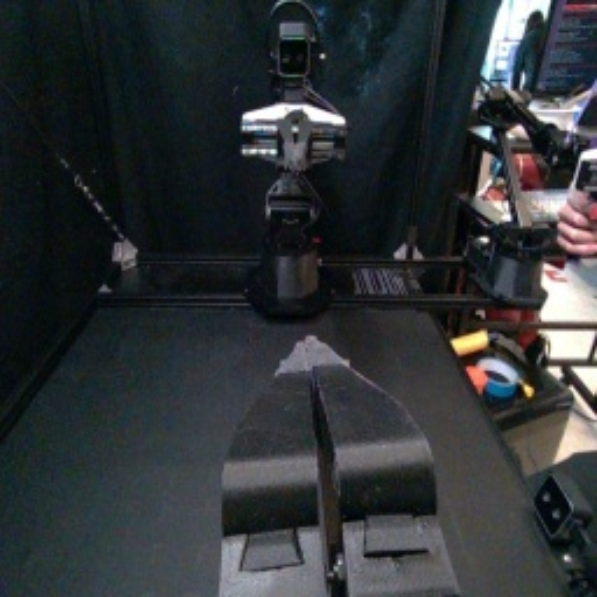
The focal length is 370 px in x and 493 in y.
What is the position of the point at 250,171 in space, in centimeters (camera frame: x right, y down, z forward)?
(-11.7, -24.4, 90.7)

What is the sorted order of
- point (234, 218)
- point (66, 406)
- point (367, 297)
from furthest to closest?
1. point (234, 218)
2. point (367, 297)
3. point (66, 406)

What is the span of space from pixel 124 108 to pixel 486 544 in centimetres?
93.1

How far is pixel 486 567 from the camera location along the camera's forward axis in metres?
0.404

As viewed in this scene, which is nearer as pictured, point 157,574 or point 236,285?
point 157,574

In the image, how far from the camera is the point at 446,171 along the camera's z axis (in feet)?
2.997

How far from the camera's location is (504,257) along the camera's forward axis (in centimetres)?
76.6

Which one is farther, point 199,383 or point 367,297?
point 367,297

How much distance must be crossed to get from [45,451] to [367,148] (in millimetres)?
775

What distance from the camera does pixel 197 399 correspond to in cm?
57.5

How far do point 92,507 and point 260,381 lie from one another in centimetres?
26.9

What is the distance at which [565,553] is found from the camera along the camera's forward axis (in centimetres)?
41.6

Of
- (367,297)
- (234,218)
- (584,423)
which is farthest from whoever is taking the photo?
(584,423)

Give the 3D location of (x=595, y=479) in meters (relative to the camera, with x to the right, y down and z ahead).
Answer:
(0.449, 0.199, 0.544)

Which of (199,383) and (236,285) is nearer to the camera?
(199,383)

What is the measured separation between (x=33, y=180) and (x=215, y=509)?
0.528 metres

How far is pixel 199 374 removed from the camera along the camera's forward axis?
2.029 ft

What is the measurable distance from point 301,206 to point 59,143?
47.2 cm

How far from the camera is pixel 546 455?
2.917 ft

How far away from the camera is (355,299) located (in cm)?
78.9

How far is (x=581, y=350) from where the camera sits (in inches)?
68.60

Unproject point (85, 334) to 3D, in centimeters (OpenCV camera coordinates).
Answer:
(-40.3, 4.5, 68.6)

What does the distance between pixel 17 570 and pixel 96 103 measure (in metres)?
0.692
